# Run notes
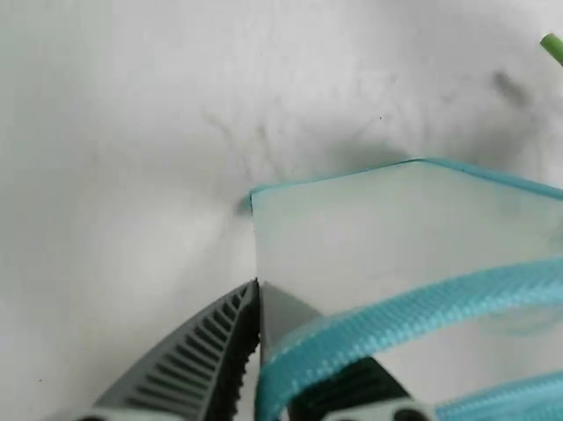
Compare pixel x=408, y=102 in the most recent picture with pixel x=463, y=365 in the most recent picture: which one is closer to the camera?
Pixel x=463, y=365 in the most recent picture
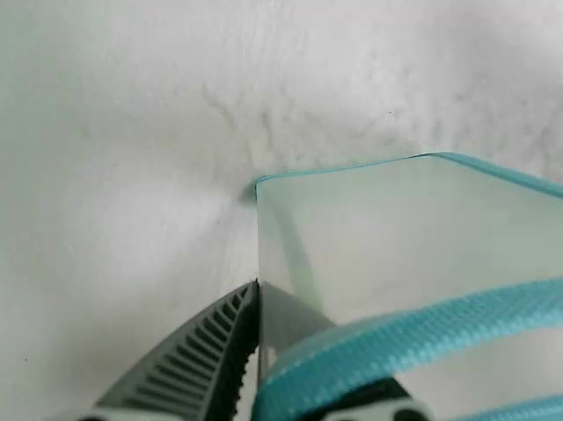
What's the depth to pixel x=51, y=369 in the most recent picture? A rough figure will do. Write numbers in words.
Two hundred seventy-four millimetres
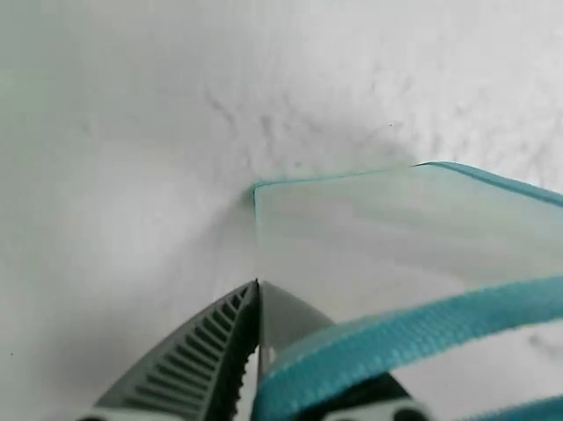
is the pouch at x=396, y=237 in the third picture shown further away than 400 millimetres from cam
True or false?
False
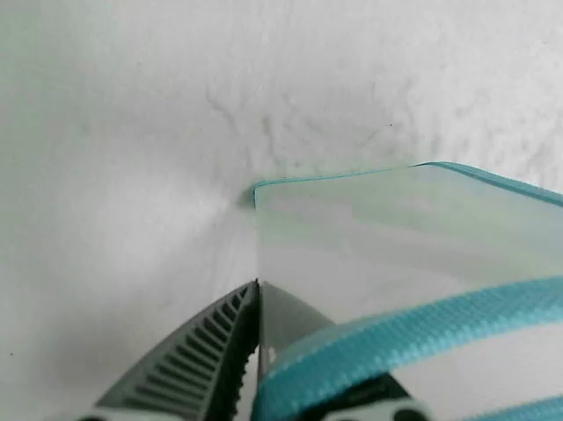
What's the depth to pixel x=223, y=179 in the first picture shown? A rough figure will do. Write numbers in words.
Two hundred eighty-five millimetres
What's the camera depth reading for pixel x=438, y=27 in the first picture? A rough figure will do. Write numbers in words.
Two hundred eighty-four millimetres
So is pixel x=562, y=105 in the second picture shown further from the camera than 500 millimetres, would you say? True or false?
False
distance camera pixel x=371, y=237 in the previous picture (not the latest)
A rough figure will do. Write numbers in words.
One hundred ninety-four millimetres
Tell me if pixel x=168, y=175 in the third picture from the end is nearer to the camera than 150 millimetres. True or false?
False
